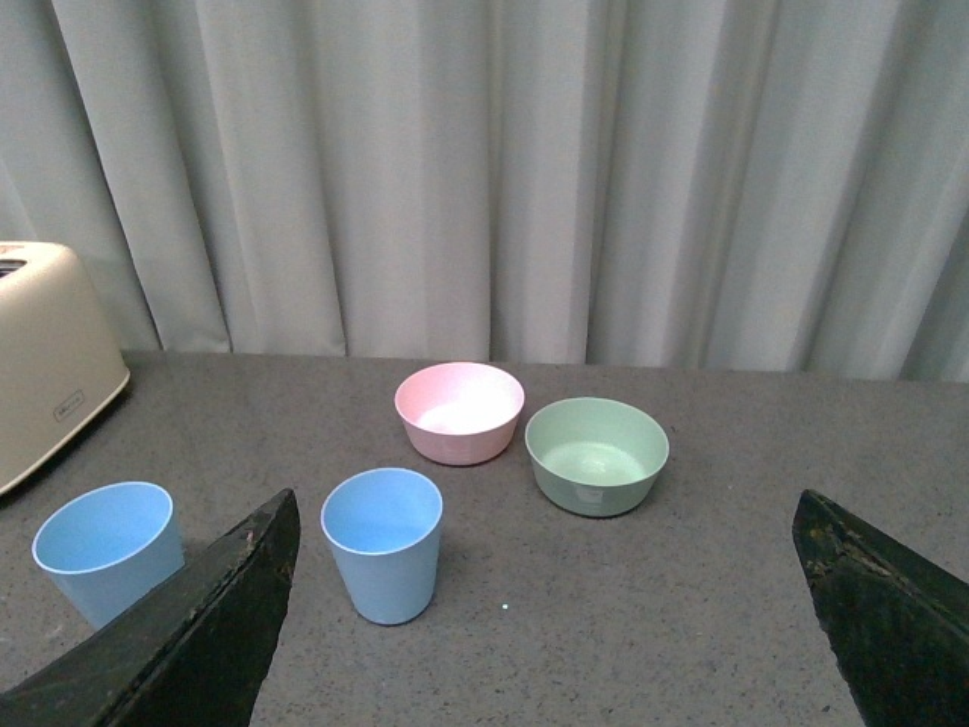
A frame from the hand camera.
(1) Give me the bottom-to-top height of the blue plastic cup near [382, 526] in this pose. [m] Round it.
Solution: 0.08m
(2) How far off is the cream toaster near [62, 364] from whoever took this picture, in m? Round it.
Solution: 0.56m
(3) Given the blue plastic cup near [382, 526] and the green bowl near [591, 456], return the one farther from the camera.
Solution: the green bowl
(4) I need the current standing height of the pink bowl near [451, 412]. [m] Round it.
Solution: 0.05m
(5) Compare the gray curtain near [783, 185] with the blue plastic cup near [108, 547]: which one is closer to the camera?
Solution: the blue plastic cup
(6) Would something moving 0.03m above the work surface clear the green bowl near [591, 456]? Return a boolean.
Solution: false
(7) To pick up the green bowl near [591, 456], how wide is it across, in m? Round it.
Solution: 0.12m
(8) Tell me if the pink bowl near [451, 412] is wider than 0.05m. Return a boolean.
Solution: true
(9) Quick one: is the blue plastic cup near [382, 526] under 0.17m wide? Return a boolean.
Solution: true
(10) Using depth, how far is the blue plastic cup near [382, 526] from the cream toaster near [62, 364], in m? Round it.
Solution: 0.37m
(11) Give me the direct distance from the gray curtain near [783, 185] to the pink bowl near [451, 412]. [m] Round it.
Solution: 0.41m
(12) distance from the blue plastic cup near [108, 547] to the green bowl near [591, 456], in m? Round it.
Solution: 0.39m
